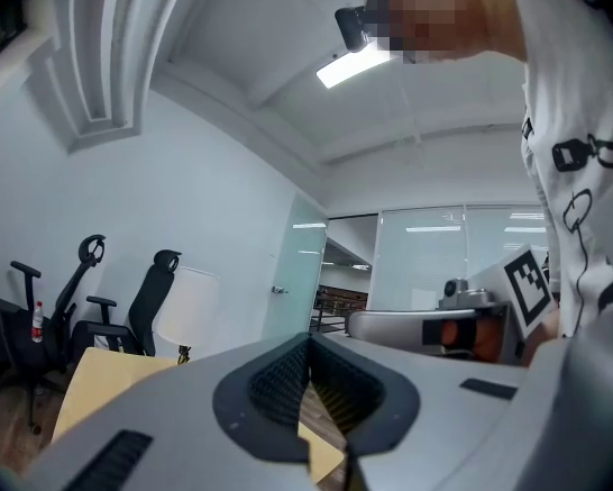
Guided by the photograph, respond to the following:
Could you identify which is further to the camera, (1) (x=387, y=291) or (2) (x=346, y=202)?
(2) (x=346, y=202)

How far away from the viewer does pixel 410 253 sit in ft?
6.122

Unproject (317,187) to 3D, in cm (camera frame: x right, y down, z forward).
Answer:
(18.3, -100.1, 282.2)

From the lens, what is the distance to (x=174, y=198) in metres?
1.237

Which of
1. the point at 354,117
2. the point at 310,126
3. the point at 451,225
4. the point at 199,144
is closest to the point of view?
the point at 199,144

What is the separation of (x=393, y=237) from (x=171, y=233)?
7.950 feet

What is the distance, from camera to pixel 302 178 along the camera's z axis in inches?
100.68

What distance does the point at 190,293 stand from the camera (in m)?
0.334

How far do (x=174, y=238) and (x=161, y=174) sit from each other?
57.5 cm

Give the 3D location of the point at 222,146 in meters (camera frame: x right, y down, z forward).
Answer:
(-0.882, -1.056, 1.558)

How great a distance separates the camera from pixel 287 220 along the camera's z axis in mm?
2217

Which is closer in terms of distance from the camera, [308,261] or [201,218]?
[201,218]

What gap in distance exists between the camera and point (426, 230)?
1.820 meters

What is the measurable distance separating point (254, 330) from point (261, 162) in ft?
6.656

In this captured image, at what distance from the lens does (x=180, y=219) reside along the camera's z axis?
1280 millimetres

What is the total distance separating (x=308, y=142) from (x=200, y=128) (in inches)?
69.95

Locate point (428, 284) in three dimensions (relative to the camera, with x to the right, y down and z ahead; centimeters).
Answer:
(135.9, 43.0, 163.0)

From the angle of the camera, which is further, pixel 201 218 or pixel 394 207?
pixel 394 207

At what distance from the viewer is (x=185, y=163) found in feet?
4.234

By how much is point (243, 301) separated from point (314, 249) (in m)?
1.308

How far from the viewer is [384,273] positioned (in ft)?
6.518

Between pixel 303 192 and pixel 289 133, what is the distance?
0.978 metres

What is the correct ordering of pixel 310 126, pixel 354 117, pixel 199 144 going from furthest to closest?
pixel 310 126 → pixel 354 117 → pixel 199 144
